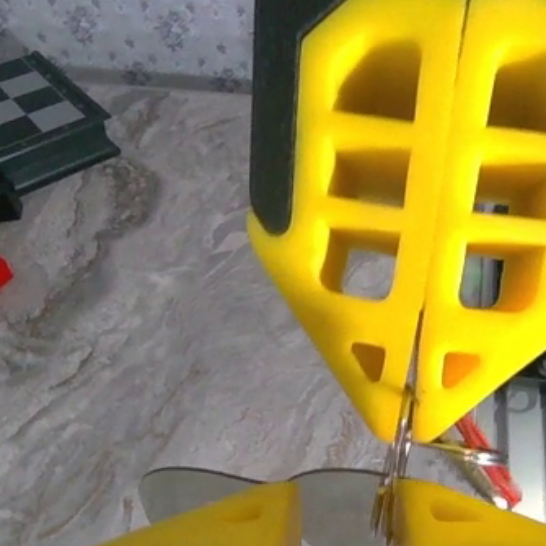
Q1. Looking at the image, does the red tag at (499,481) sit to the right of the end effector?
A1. yes

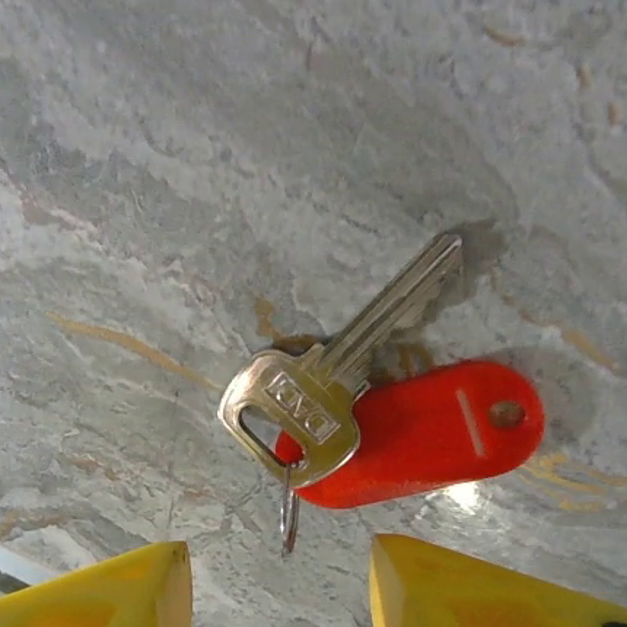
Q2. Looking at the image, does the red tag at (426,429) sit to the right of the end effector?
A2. yes

